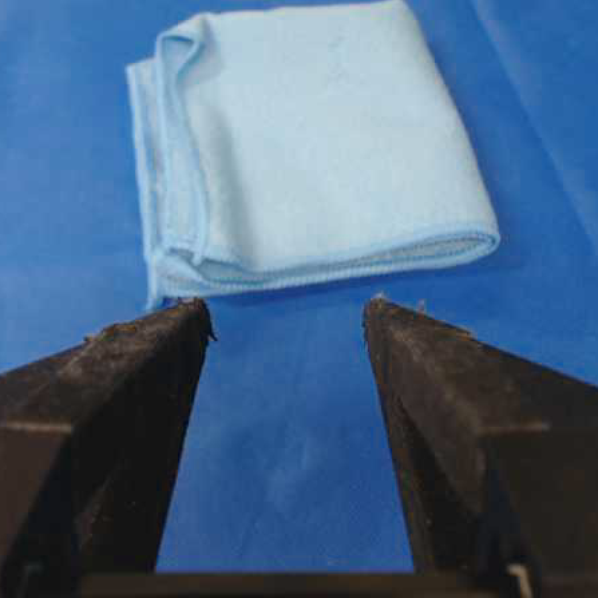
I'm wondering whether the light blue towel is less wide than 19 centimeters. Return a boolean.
true
